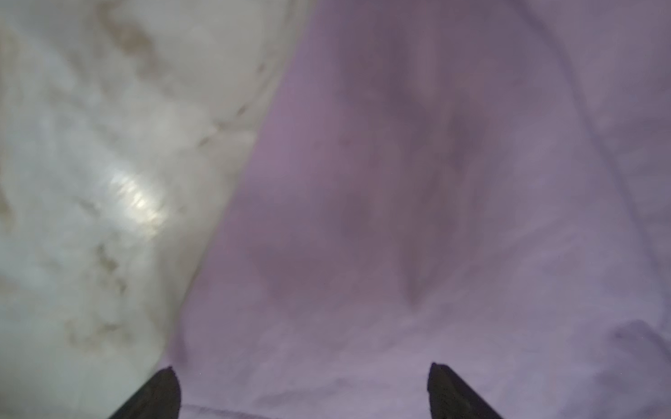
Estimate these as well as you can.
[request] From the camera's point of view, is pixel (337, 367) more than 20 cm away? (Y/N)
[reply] N.
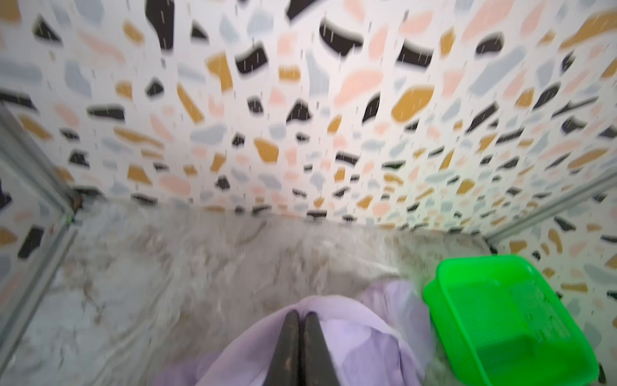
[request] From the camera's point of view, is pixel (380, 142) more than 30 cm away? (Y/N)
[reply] Y.
